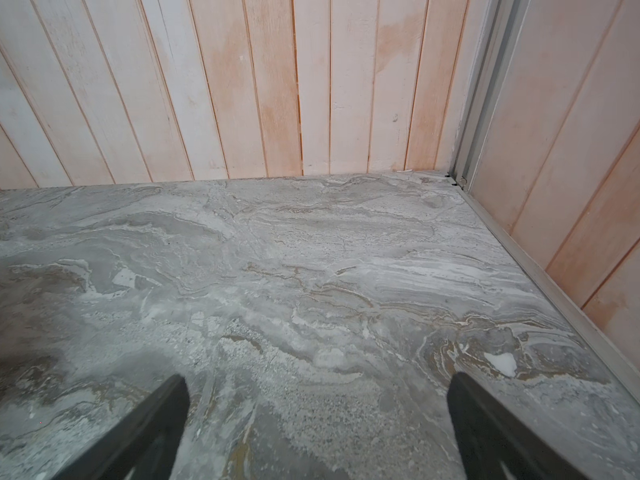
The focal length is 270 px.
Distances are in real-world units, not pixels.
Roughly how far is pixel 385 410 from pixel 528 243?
31.4 centimetres

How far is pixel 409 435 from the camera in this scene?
17.3 centimetres

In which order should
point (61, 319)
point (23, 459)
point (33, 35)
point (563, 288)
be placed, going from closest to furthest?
1. point (23, 459)
2. point (61, 319)
3. point (563, 288)
4. point (33, 35)

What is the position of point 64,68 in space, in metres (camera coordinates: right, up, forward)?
(-0.381, 0.241, 0.388)

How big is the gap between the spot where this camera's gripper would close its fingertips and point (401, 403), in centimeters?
12.2

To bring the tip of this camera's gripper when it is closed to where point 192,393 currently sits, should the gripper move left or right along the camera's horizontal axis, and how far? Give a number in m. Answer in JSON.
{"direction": "left", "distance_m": 0.090}

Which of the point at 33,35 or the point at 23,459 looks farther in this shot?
the point at 33,35

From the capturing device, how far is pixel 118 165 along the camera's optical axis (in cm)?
46.8

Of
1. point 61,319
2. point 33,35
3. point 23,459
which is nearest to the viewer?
point 23,459

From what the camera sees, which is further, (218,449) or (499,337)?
(499,337)

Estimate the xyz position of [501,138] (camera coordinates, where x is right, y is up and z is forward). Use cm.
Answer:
(26.9, 14.3, 40.1)

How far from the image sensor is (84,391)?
0.198 m

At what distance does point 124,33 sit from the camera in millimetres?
370

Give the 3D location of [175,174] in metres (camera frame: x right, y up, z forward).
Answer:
(-0.263, 0.112, 0.481)

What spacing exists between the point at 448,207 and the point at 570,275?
146 mm

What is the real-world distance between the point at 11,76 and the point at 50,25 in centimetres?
10.7

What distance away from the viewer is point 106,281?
0.282 meters

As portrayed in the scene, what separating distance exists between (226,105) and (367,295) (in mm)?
360

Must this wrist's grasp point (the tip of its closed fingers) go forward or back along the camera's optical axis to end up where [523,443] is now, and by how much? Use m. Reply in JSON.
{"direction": "back", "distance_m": 0.030}

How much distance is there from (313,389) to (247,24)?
43.4cm

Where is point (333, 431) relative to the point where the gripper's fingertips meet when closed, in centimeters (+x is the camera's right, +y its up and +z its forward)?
(1.1, -6.7, 8.1)

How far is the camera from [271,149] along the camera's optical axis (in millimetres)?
464

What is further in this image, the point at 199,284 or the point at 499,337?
the point at 199,284

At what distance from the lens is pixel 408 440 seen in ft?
0.561

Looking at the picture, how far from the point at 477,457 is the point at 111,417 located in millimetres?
223

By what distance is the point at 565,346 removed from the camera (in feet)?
0.702

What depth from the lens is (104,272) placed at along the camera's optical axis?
0.959 feet
